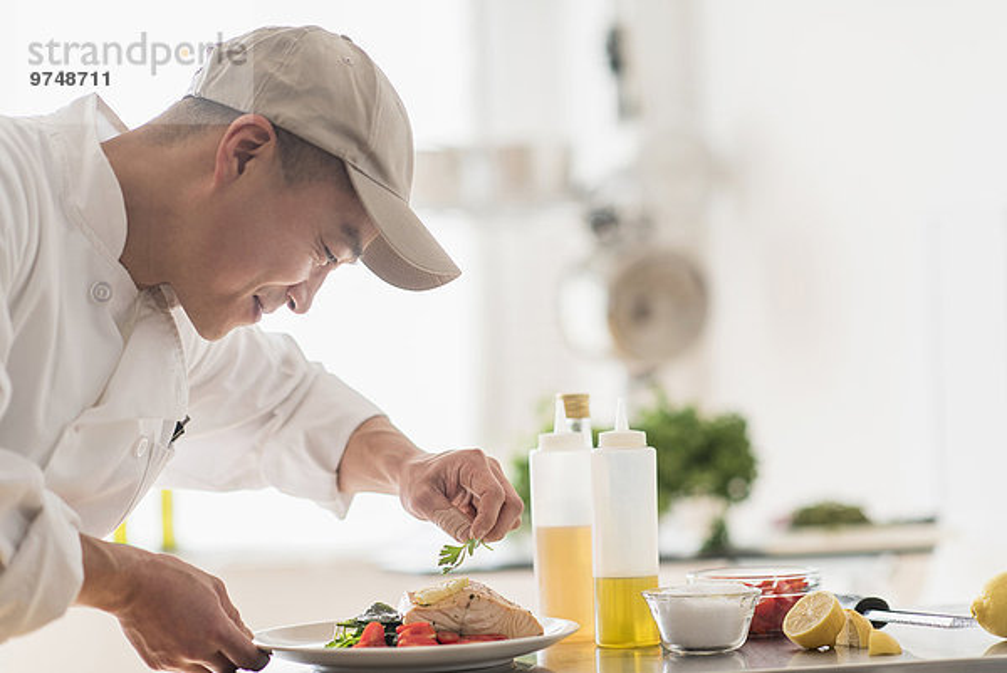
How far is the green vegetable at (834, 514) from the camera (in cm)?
310.0
